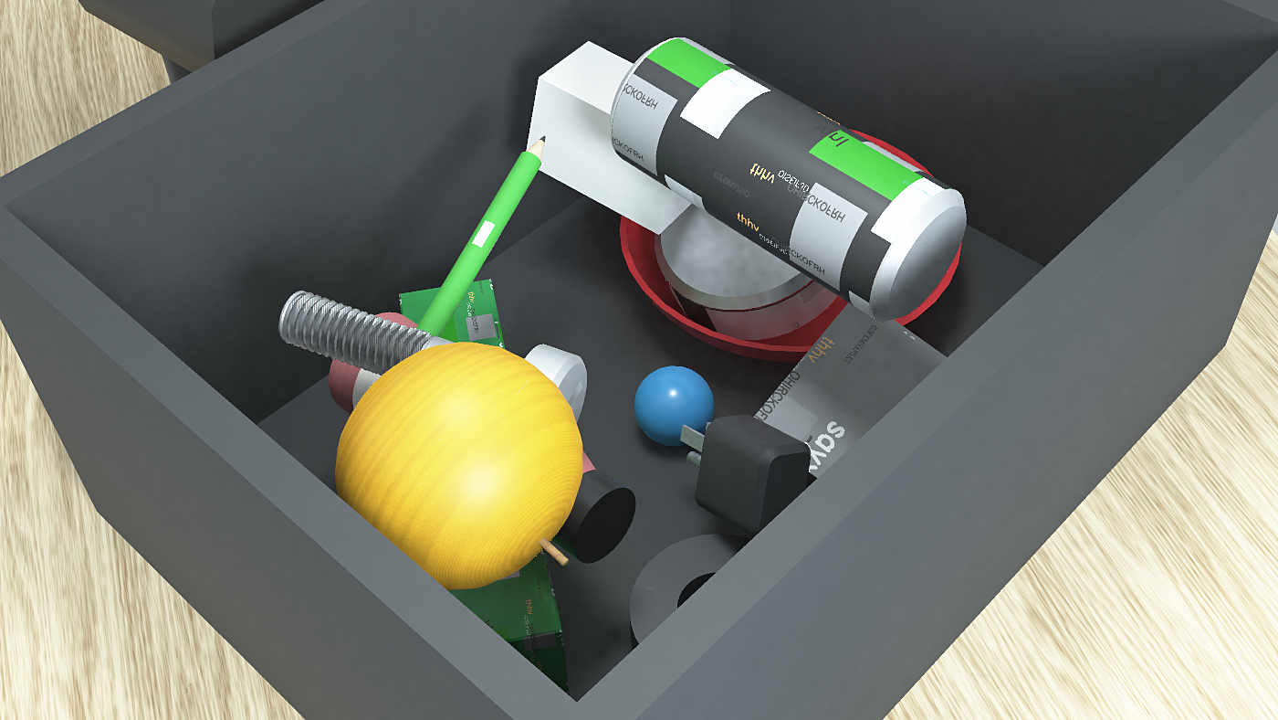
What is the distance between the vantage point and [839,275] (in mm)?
509

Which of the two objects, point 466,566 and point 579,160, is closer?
point 466,566

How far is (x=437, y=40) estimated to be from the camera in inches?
23.70

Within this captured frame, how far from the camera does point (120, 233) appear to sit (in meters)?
0.53

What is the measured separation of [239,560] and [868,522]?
0.20 meters

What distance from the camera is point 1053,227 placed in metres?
0.68

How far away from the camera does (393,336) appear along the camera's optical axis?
503 millimetres

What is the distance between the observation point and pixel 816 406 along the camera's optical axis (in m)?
0.59

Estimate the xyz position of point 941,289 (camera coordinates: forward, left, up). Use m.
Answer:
(0.630, -0.131, 0.031)

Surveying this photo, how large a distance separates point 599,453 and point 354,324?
0.496 feet

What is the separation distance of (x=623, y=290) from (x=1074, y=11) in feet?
0.77

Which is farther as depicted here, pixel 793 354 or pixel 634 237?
pixel 634 237

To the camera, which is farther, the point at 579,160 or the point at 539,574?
the point at 579,160

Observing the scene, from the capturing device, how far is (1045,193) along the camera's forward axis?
2.187 feet

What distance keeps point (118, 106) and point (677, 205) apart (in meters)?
0.36

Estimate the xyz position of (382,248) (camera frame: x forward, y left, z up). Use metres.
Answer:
(0.643, 0.113, 0.049)

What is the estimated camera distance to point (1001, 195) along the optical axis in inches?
27.05
